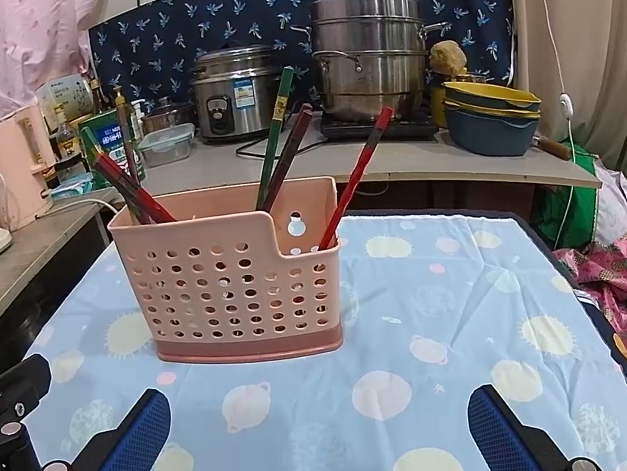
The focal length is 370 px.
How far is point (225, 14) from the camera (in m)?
0.909
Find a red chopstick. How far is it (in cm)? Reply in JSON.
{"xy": [107, 167], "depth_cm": 20.8}
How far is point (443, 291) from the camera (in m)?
0.397
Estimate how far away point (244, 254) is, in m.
0.273
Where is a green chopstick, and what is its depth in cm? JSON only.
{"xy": [289, 72], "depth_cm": 21.7}
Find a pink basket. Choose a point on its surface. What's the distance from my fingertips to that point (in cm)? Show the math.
Where the fingertips would meet: pixel (323, 391), depth ≈ 12.9 cm
Pink basket: pixel (229, 283), depth ≈ 28.7 cm
Ahead = object depth - fingertip depth = 28.7 - 12.9 = 15.8 cm
Right of the fingertips ≈ -7.3 cm
Down from the fingertips ≈ -4.2 cm
Straight-line distance = √(ahead² + right² + down²) = √(15.8² + (-7.3)² + (-4.2)²) = 17.9 cm
